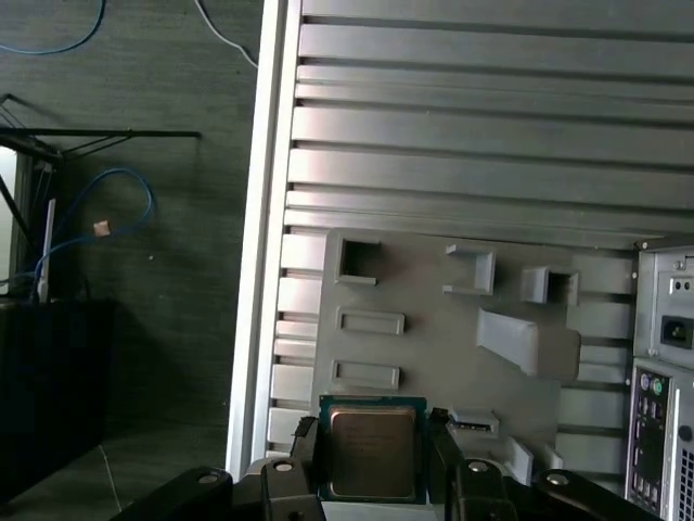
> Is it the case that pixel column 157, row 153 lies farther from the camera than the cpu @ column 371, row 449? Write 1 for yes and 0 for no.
1
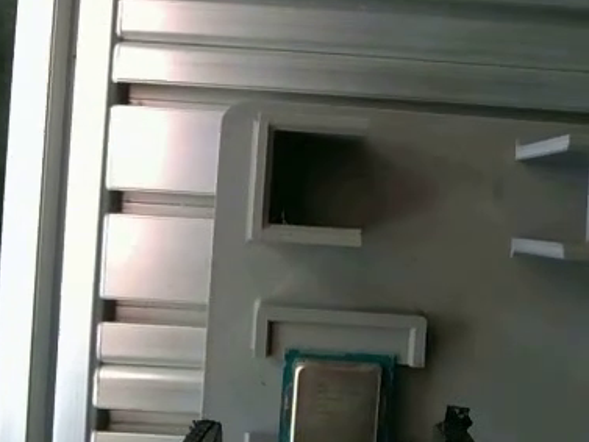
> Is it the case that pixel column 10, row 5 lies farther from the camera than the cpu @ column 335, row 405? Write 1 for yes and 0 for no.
1
